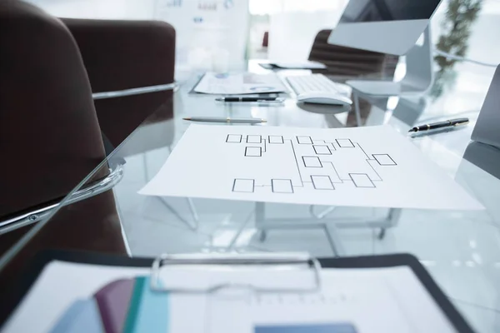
Operator: What's the depth to the white paper with flowchart located at x=307, y=167? Tell me briefly.
Robot: About 15.5 in.
Operator: For real, which is bigger: the metal clipboard clip located at x=235, y=262 or the white paper with flowchart located at x=307, y=167? Tell me briefly.
Robot: Looks like the white paper with flowchart.
Operator: The silver pen located at x=226, y=120 — real length? Tell me briefly.
Robot: 4.6 in end to end.
Operator: Of the metal clipboard clip located at x=235, y=262 and the silver pen located at x=226, y=120, which lies nearer to the camera? Answer in a sentence.
Robot: The nearer one is the metal clipboard clip.
